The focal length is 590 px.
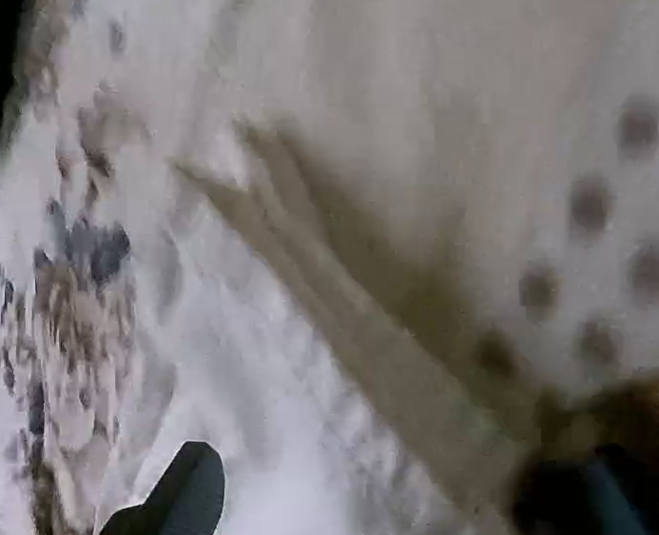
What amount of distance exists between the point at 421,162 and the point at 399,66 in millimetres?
30

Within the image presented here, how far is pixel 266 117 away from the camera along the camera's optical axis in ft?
0.68

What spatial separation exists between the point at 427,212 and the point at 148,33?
0.22 m

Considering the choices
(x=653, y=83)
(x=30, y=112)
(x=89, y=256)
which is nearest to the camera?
(x=653, y=83)

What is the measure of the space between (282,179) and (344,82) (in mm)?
39

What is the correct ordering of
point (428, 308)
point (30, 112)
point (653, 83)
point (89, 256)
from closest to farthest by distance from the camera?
point (653, 83), point (428, 308), point (89, 256), point (30, 112)

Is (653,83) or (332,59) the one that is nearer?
(653,83)

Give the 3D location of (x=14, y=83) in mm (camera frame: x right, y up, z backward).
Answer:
(-338, 196, -535)

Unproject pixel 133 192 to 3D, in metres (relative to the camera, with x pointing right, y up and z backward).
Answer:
(-0.104, 0.040, -0.297)

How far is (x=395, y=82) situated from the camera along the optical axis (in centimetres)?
15.9

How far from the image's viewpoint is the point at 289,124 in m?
0.20

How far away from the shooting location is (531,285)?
0.13m

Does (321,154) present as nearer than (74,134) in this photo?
Yes

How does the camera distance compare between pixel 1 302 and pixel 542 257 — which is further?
pixel 1 302

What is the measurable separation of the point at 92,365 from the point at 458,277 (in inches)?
11.19

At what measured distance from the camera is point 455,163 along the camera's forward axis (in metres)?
0.14

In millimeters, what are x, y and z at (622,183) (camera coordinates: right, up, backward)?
(61, 18, -112)

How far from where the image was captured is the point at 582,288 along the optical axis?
0.12 metres

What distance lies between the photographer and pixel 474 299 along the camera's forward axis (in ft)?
0.46

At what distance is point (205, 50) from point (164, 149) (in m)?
0.05

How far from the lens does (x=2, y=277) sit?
1.810ft

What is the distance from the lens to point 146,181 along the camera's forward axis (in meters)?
0.29

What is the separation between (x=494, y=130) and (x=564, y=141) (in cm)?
1.9
